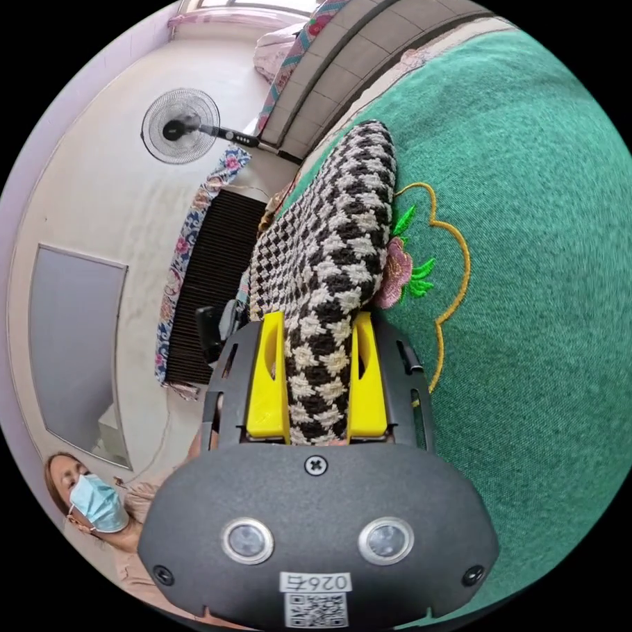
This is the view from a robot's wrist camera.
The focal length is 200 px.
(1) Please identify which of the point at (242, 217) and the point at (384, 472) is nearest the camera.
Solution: The point at (384, 472).
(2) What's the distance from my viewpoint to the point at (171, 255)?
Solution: About 106.3 cm.
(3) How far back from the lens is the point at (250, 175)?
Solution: About 112.8 cm.
